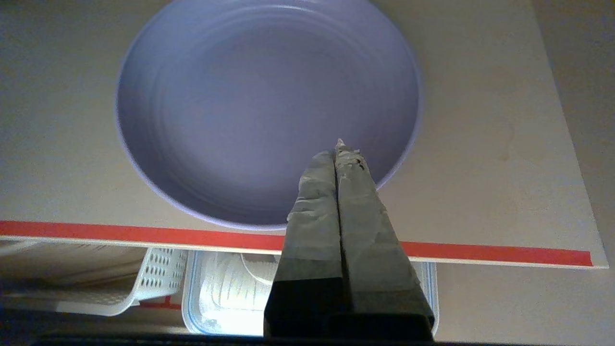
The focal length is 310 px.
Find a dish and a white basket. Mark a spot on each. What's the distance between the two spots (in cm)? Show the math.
Dish: at (267, 110), depth ≈ 23.0 cm
White basket: at (124, 289), depth ≈ 41.2 cm
Gap across the image ≈ 29.5 cm
Depth gap = 41.2 − 23.0 = 18.2 cm
Total distance = √(gap across the image² + depth gap²) = √(29.5² + 18.2²) = 34.7 cm
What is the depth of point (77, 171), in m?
0.21
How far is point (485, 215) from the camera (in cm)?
20.7
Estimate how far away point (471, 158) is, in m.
0.22
